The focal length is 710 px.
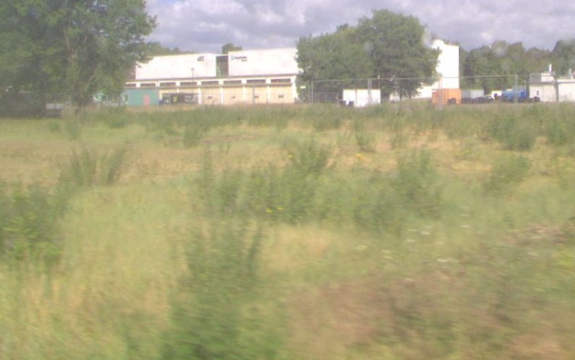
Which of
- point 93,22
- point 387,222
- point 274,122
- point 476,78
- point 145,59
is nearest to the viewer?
point 387,222

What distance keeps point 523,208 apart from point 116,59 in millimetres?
34062

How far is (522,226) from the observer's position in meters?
7.39

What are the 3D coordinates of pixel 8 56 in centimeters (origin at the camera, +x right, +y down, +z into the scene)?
(-1432, -621, 3838)

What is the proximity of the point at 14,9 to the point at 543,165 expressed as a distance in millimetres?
34467

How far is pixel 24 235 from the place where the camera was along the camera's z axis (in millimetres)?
5681

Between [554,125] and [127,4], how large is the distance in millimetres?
28010

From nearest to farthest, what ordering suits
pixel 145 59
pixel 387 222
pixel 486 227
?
pixel 387 222, pixel 486 227, pixel 145 59

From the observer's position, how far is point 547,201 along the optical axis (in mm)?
8205

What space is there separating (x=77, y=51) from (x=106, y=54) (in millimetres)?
4427

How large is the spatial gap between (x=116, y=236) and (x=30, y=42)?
32.6 meters

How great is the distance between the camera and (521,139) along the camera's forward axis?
49.5 feet

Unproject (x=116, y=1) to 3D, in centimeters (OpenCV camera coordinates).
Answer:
(-866, -880, 3698)

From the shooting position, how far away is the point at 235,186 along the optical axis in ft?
26.5

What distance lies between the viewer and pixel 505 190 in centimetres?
745

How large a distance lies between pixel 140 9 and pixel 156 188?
1154 inches

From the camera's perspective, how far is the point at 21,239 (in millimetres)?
6300

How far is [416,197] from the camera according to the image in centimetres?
805

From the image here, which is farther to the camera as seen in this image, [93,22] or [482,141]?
[93,22]

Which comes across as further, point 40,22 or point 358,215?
point 40,22

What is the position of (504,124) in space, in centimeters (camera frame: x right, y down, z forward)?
(528, -127, 1676)

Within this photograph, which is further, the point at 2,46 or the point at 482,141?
the point at 2,46

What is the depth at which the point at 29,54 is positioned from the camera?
3649cm
